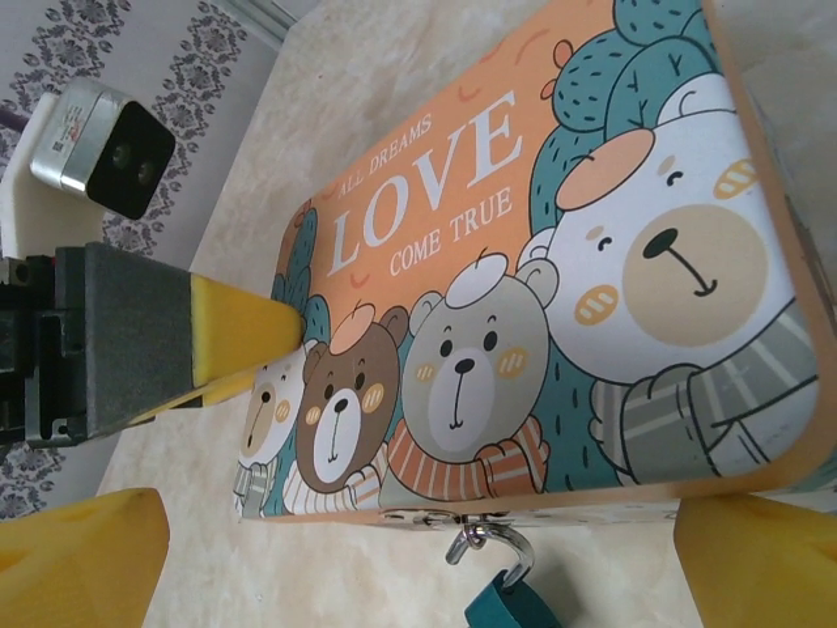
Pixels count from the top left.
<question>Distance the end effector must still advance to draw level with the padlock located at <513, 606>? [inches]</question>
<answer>1.0</answer>
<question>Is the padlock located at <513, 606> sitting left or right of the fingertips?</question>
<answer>right</answer>
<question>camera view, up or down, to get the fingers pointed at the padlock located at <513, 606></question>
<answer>down</answer>
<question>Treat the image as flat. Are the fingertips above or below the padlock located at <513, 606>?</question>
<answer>above</answer>
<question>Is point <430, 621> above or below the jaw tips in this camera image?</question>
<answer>below</answer>
